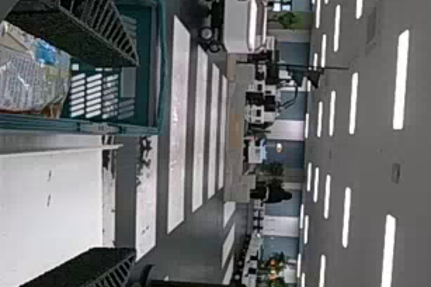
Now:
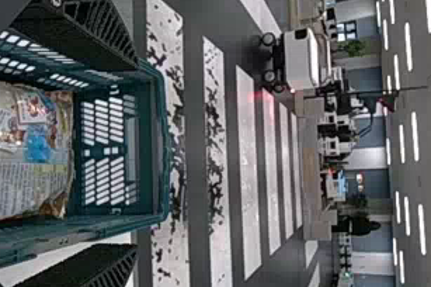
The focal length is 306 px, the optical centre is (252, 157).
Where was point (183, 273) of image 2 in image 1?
[108, 222]
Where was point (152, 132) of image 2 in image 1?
[151, 54]
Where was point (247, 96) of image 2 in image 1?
[183, 51]
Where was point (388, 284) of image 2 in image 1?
[292, 245]
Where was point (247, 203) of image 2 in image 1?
[175, 159]
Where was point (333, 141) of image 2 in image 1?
[259, 109]
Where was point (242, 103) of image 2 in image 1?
[177, 57]
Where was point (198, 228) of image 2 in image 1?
[126, 179]
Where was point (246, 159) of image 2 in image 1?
[177, 115]
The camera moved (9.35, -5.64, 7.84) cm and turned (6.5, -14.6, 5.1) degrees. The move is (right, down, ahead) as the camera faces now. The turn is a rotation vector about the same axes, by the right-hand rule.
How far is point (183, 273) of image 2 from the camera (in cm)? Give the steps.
Same point in image 1: (108, 222)
Lens distortion: small
Corrected for the turn = (108, 222) rotated by (-6.5, 14.6, -5.1) degrees = (199, 261)
Parallax in x = 199 - 183 = 16 px
Pixels from centre = 199 - 252 = -53 px
Depth = (focal length * move right - pixels from centre * move ahead) / parallax = (306 * 9.35 - (-53) * 7.84) / 16 = (2861.1 - (-415.52)) / 16 = 3276.62 / 16 = 204.8 cm
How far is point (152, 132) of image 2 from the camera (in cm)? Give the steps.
Same point in image 1: (151, 54)
Lens distortion: small
Corrected for the turn = (151, 54) rotated by (-6.5, 14.6, -5.1) degrees = (228, 101)
Parallax in x = 228 - 152 = 76 px
Pixels from centre = 228 - 252 = -24 px
Depth = (focal length * move right - pixels from centre * move ahead) / parallax = (306 * 9.35 - (-24) * 7.84) / 76 = (2861.1 - (-188.16)) / 76 = 3049.26 / 76 = 40.1 cm
